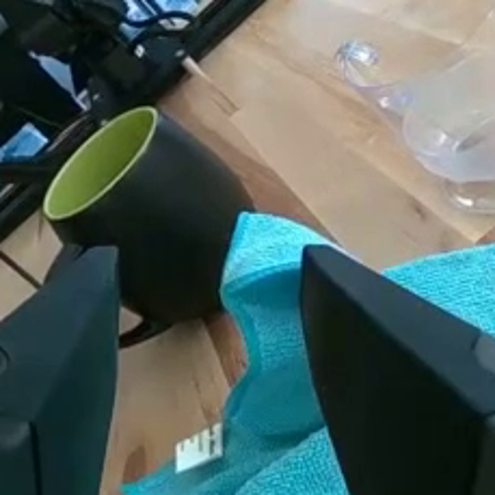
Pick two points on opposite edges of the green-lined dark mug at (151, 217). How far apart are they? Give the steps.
Actual span ≈ 12.8 cm
Endpoints: (97, 132), (212, 312)
Apparent span = √((212 − 97)² + (312 − 132)²) = 214 px
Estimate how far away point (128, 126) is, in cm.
41.8
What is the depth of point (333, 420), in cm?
9.2
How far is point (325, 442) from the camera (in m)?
0.246
